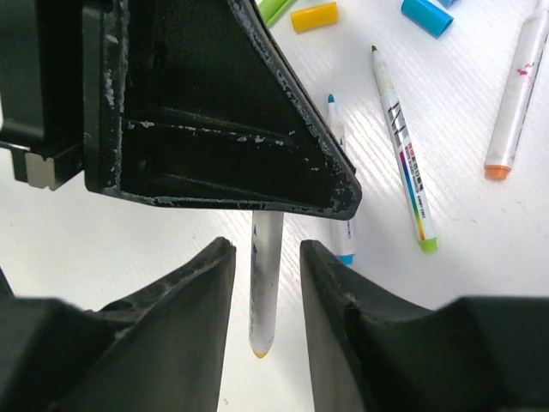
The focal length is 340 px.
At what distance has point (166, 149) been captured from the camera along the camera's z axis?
3.96 inches

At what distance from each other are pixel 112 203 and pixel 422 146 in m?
0.243

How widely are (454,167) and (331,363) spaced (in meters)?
0.169

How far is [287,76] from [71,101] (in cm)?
5.9

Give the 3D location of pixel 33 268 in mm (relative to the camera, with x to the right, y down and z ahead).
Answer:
(-224, 61, 313)

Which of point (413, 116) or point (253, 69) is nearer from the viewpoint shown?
point (253, 69)

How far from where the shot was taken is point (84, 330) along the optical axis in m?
0.037

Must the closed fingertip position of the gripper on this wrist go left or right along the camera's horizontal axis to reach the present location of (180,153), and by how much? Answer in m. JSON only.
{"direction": "left", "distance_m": 0.025}

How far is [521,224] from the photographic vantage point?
0.192m

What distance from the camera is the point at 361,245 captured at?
220 millimetres

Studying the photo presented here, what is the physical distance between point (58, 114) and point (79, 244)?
0.246 metres

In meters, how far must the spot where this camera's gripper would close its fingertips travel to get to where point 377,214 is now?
0.098

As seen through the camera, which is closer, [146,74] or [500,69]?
[146,74]

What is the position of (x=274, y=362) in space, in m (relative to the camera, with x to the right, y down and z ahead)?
(0.001, 0.114, 0.239)

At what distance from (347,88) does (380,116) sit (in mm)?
29

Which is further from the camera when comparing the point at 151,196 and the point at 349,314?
the point at 151,196

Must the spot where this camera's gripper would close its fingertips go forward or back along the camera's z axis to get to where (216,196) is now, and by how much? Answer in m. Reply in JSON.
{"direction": "back", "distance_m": 0.041}

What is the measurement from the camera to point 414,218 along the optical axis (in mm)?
204

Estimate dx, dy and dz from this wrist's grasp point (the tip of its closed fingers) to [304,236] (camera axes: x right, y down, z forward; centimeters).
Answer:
(2.5, 0.4, 8.3)

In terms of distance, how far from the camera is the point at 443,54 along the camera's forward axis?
204 millimetres

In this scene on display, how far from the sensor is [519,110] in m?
0.184

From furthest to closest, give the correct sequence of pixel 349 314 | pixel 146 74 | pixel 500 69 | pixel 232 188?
pixel 500 69 > pixel 232 188 > pixel 146 74 > pixel 349 314

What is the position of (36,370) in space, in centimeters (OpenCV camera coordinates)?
(-2.1, 1.5, 3.0)

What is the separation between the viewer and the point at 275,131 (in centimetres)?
10.3

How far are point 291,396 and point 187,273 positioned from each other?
0.604 feet

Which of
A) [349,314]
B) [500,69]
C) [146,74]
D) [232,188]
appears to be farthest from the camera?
[500,69]

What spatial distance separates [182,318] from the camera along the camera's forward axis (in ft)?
0.217
